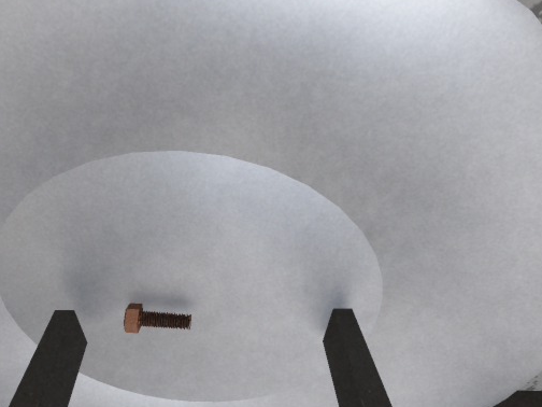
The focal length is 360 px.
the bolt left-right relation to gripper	left
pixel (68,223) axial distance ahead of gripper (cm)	0.6
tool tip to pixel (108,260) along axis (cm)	0.5
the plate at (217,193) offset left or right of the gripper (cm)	right: 0.5
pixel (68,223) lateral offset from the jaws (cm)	left: 3.5
